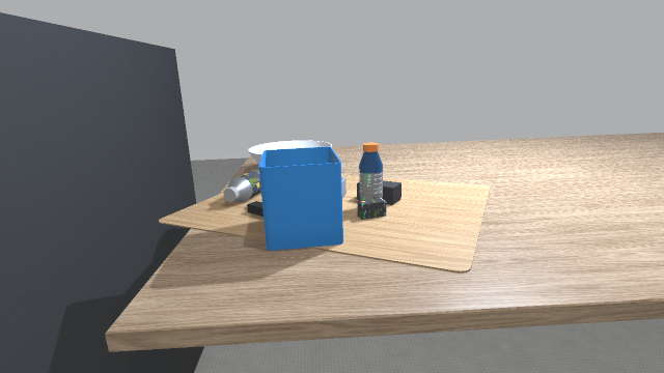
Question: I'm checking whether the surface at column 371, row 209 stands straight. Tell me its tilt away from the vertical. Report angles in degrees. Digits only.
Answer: 0

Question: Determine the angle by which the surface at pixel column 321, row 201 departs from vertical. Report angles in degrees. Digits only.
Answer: 0

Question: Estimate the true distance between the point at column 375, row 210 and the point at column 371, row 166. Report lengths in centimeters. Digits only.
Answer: 8

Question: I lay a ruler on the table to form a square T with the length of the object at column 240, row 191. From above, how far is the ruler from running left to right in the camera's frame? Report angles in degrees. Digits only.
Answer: 19

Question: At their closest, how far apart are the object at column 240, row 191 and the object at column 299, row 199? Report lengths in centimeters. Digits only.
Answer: 11

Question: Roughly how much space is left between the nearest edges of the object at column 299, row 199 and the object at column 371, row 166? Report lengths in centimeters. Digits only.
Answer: 6

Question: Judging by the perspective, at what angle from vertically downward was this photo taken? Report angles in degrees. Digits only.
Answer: 74

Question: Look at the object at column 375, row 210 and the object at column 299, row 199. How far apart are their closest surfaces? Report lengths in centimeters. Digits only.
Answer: 4

